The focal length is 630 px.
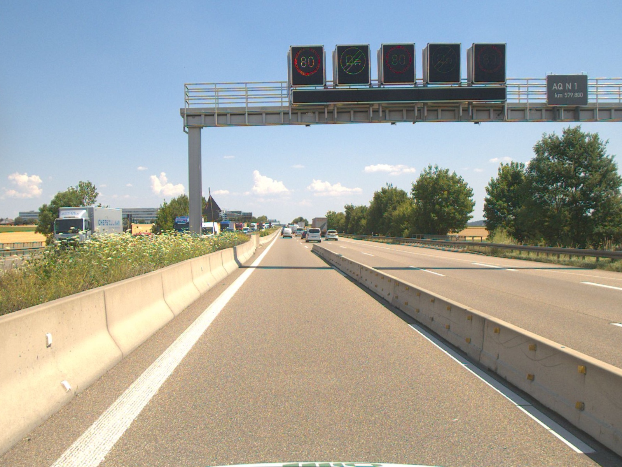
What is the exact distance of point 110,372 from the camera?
6.65 m

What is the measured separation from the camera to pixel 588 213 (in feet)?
181

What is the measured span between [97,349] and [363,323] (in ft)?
16.7

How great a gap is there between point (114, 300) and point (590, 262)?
25879mm

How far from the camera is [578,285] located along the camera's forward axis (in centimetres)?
1870

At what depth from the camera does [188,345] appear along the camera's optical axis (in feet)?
27.7

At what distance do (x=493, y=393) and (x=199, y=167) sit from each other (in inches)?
863

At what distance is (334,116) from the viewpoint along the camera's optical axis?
2678 centimetres

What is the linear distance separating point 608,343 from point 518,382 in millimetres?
3329

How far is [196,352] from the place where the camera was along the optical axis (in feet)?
26.1

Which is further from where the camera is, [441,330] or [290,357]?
[441,330]

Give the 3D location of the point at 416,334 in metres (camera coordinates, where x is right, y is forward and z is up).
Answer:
(1.60, 9.57, -1.45)

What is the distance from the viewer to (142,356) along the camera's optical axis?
302 inches

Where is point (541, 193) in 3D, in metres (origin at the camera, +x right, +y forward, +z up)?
(21.65, 59.32, 3.55)

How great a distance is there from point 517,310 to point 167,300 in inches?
271

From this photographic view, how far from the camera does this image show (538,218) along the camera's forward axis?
193 ft

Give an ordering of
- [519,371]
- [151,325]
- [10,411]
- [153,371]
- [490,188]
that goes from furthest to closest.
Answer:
[490,188], [151,325], [153,371], [519,371], [10,411]

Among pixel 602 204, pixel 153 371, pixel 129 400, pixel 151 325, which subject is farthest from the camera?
pixel 602 204

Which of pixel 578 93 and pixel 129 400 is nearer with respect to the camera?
pixel 129 400

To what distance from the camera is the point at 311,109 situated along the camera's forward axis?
2664cm

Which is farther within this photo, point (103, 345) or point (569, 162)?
point (569, 162)

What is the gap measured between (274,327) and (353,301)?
417cm

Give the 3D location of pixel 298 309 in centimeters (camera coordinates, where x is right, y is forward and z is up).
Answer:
(-24, 1226, -142)
